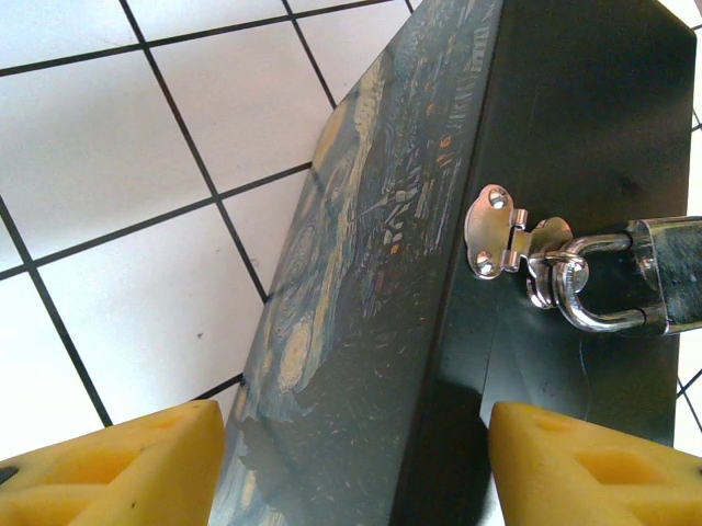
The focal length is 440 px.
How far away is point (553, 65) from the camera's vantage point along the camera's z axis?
117 mm

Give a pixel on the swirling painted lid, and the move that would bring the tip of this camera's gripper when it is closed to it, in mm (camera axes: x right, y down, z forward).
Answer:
(362,274), offset (3, -31, 40)

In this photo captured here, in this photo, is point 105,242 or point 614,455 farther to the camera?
point 105,242

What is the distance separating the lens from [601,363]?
11.1 cm

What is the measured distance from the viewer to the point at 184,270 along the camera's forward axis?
0.243 meters

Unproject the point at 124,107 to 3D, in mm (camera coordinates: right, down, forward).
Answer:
(-128, -90, 245)

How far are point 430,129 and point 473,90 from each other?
0.017 m

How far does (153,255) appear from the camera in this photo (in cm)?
23.8

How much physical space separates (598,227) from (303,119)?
213 mm

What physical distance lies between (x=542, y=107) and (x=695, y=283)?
0.186ft

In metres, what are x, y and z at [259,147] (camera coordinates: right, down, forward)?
(-0.056, -0.074, 0.271)

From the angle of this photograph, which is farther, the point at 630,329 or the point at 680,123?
the point at 680,123

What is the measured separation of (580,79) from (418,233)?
66 mm

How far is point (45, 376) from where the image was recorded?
21.1cm

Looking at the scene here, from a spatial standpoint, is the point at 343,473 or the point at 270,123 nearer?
the point at 343,473

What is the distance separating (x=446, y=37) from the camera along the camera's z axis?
0.460 ft

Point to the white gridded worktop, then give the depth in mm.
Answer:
[131,220], 236 mm

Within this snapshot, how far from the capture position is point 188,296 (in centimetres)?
24.1

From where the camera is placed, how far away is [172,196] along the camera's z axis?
24.7cm
